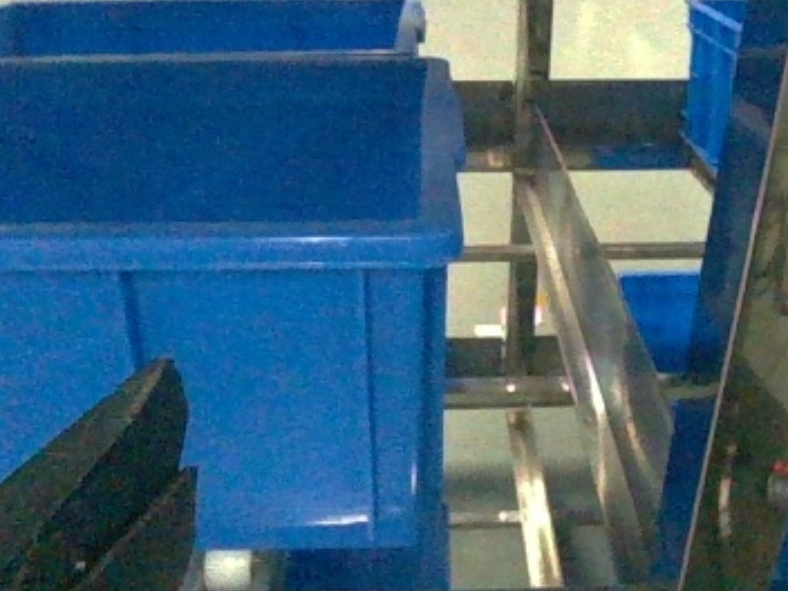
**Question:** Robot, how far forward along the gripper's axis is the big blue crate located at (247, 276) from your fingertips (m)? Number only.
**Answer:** 0.225

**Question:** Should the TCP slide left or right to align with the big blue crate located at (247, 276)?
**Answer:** left

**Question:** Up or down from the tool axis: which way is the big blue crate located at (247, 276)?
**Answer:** down

